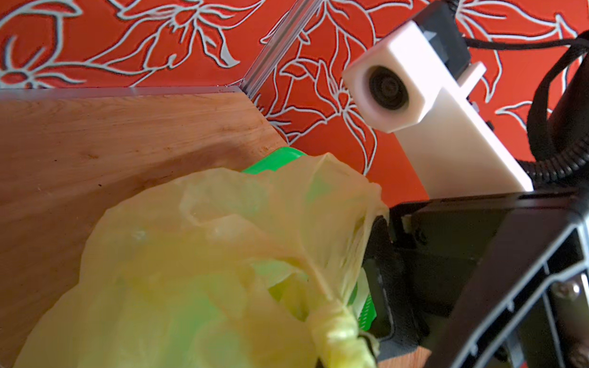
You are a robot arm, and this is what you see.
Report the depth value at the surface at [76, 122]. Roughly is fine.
46 centimetres.
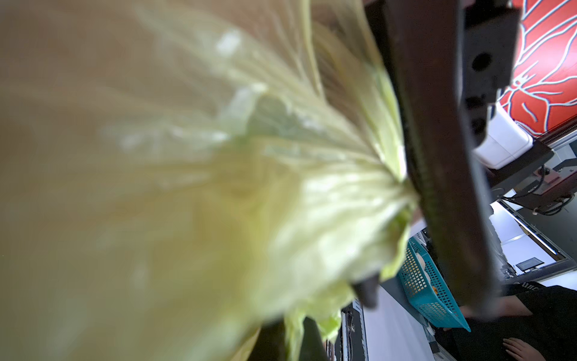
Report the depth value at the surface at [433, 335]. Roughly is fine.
74 centimetres.
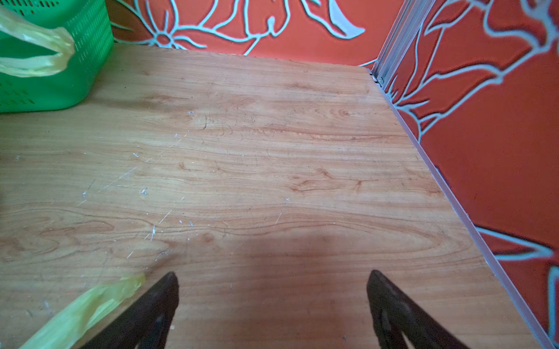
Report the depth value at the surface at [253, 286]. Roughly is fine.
15 centimetres.
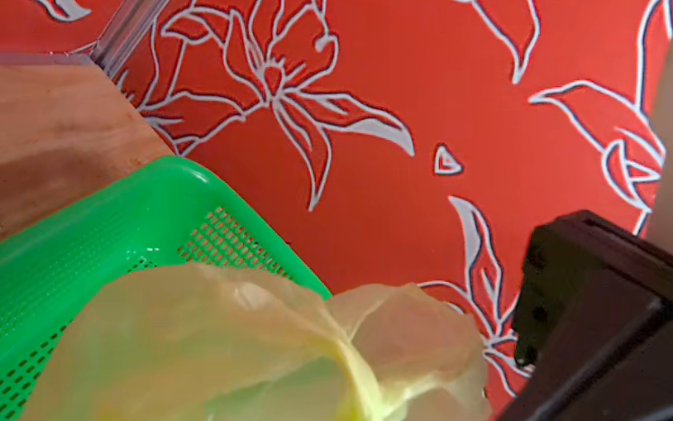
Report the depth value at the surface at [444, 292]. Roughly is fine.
76 centimetres.
